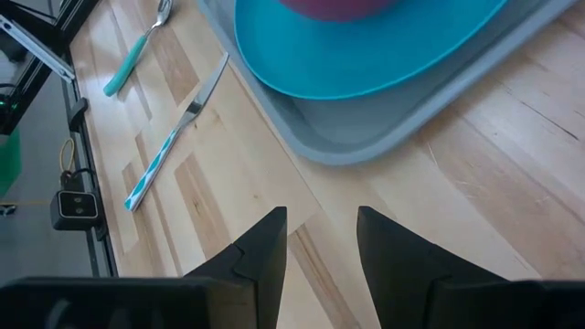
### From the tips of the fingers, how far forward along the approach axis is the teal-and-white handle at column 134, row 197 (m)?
0.241

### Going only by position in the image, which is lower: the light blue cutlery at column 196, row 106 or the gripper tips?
the gripper tips

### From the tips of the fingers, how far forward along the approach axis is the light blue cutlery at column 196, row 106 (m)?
0.268

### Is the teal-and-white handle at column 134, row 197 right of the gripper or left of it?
left

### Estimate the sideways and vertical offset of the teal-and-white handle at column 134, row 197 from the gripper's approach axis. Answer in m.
0.212 left, 0.115 down

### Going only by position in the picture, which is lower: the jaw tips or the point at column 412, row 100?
the jaw tips

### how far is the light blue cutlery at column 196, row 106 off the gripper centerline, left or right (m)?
0.129 left

